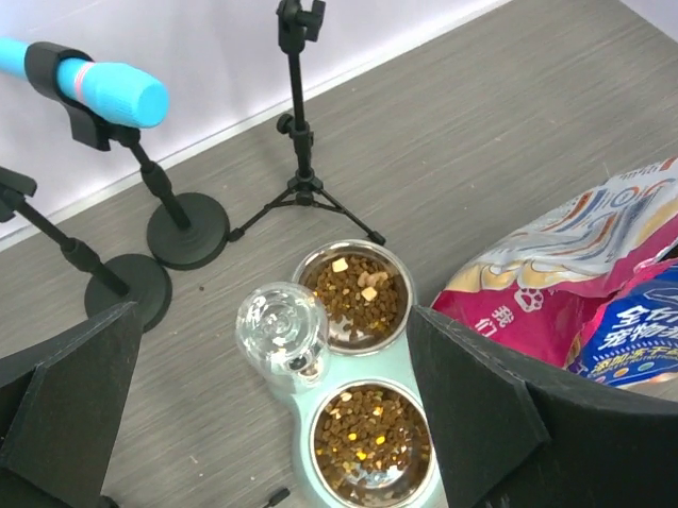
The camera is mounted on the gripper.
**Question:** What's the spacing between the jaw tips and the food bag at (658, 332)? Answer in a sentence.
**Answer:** The Euclidean distance from the gripper fingertips to the food bag at (658, 332) is 292 mm.

